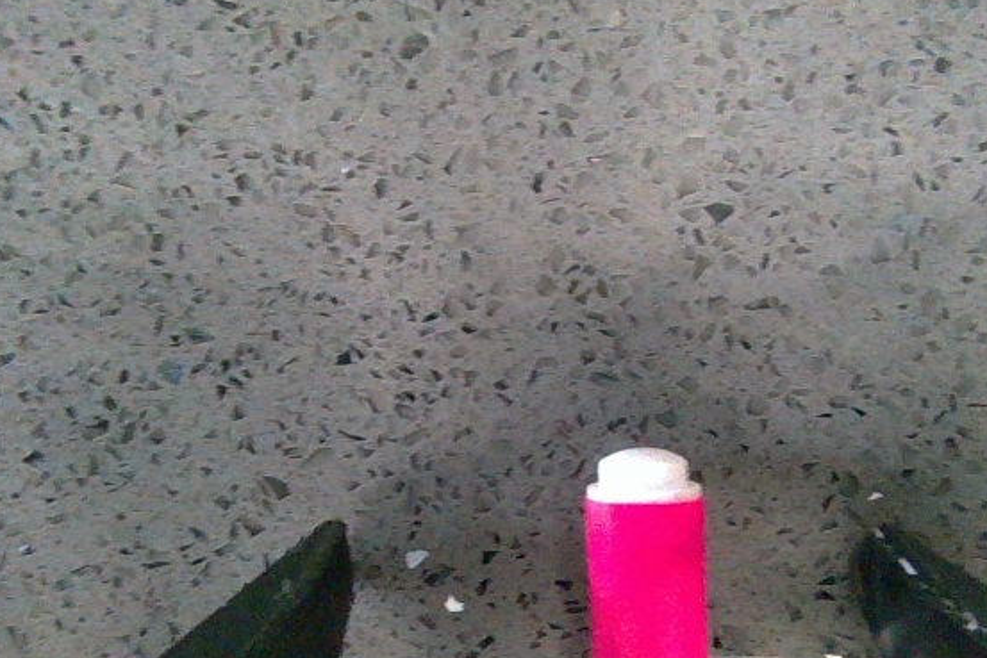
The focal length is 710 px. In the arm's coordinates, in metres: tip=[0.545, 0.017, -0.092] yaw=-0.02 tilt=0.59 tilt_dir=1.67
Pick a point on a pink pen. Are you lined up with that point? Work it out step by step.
Pink pen: at (645, 501)
Going straight down, the gripper lands at: (591, 546)
Offset right in the picture ≈ 0.006 m
Offset up in the picture ≈ 0.007 m
Picture right, in the arm's axes = (cos(yaw), sin(yaw)) = (cos(-0.02), sin(-0.02)) = (1.000, -0.020)
Picture up, in the arm's axes = (-sin(yaw), cos(yaw)) = (0.020, 1.000)
Move = offset right * picture right + offset up * picture up = 0.006 * (1.000, -0.020) + 0.007 * (0.020, 1.000) = (0.006, 0.007) m
Target = tip + move = (0.545, 0.017) + (0.006, 0.007) = (0.551, 0.024) m
Distance to move = sqrt(0.006^2 + 0.007^2) = 0.009 m
Lined up (within 0.02 m)? 0.009 < 0.02, so yes
